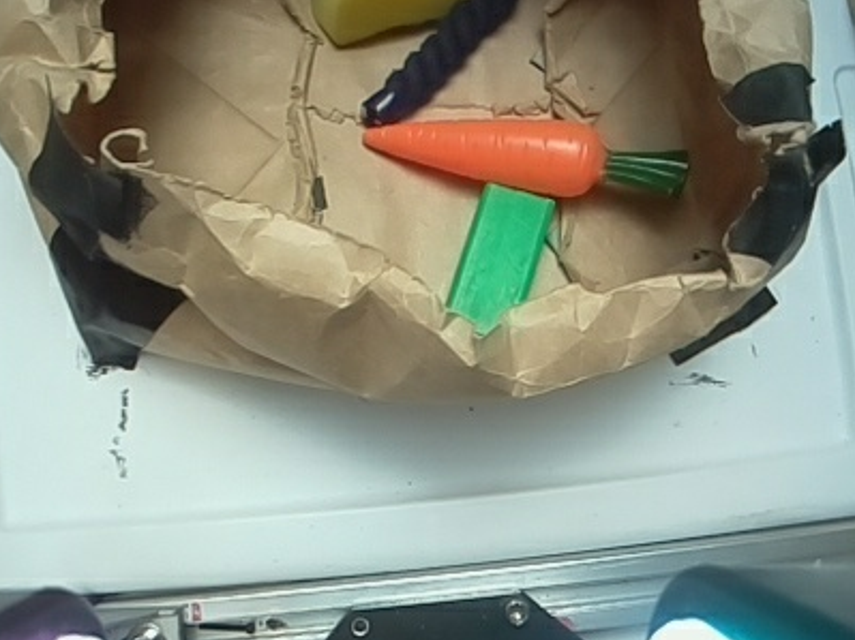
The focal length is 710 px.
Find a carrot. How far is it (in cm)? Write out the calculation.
Position in the image: (543, 157)
Endpoints: (403, 159), (686, 159)
Size in pixels = 686 - 403 = 283 px
Actual size ≈ 11.3 cm
Distance from the camera = focal length · actual size / size in pixels = 710 · 11.3 / 283 = 28.3 cm
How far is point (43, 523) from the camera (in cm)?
29.8
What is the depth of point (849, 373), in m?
0.300
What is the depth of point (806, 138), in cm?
19.1
